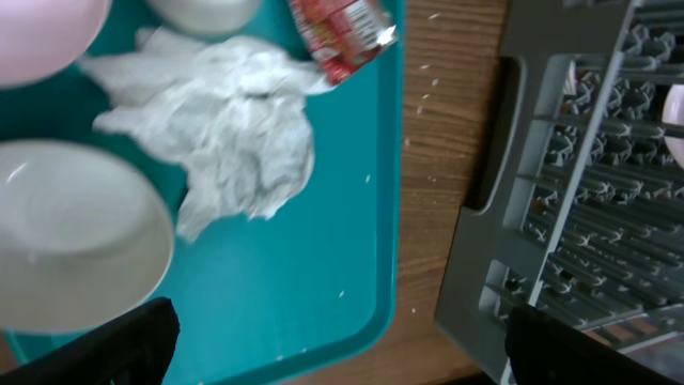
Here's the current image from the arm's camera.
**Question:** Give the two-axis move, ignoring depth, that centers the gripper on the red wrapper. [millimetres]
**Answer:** right 2 and up 70

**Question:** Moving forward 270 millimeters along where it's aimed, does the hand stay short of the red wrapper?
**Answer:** No.

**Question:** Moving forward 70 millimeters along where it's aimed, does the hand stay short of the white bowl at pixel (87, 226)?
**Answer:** Yes.

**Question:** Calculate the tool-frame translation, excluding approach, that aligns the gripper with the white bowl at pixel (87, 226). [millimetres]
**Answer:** left 174 and down 51

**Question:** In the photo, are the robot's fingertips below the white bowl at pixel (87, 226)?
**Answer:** Yes.

